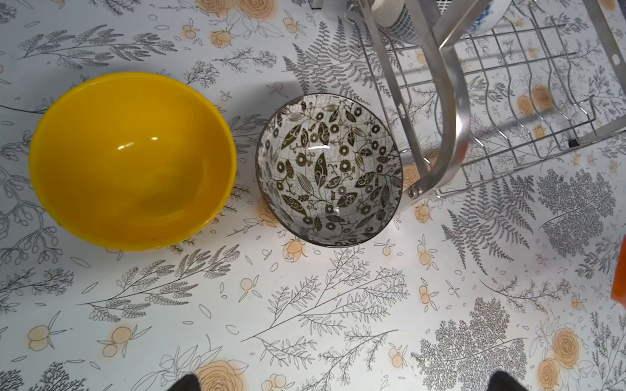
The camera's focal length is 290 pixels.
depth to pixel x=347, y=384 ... 9 in
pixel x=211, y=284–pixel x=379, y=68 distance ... 11 in
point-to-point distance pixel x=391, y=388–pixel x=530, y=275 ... 8 in
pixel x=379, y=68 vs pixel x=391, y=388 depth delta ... 4 in
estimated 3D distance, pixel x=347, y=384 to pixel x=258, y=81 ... 11 in
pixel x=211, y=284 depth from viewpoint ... 9 in
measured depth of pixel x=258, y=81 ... 12 in
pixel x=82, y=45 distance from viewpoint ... 11 in
